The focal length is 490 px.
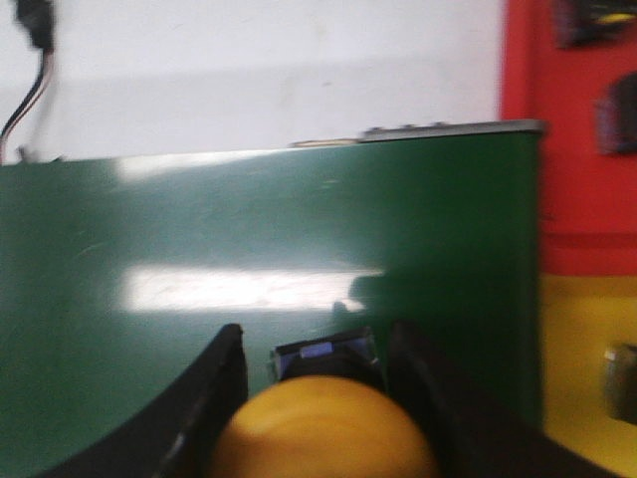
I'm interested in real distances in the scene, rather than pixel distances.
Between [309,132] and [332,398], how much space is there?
0.23m

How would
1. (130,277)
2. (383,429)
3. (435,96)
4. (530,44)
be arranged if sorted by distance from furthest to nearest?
(435,96) > (530,44) > (130,277) > (383,429)

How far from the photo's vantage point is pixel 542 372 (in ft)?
0.67

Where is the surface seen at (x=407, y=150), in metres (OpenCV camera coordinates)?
(0.041, -0.034, 0.218)

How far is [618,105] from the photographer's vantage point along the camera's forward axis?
9.63 inches

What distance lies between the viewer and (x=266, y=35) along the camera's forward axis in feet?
1.02

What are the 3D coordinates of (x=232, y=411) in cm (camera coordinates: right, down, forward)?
(-1.6, 3.5, 9.3)

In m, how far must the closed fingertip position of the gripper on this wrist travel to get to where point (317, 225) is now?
0.11

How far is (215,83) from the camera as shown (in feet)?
1.03

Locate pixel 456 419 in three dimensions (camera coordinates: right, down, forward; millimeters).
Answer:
(21, 29, 74)

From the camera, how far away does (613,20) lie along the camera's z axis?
0.25 m

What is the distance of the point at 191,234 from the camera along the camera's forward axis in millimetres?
229

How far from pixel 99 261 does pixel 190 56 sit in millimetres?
154

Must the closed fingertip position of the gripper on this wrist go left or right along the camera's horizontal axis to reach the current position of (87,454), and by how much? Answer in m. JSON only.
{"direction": "left", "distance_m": 0.034}

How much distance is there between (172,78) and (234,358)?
264 millimetres

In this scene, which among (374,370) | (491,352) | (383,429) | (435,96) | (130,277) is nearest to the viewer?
(383,429)

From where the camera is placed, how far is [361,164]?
22.0 centimetres

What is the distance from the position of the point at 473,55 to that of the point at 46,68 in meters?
0.27

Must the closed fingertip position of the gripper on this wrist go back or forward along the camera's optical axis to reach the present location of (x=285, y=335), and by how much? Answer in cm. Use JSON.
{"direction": "forward", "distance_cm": 10.2}

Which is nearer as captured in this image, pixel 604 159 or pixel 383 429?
pixel 383 429

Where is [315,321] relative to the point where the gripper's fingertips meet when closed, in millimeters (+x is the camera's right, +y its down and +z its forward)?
(-3, 9, 100)

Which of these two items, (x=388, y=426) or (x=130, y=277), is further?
(x=130, y=277)

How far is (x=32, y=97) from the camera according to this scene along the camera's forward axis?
12.77 inches

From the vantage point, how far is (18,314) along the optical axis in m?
0.24

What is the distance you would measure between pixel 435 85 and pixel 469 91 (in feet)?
0.07

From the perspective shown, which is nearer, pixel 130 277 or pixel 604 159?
pixel 130 277

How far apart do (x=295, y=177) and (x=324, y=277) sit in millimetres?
47
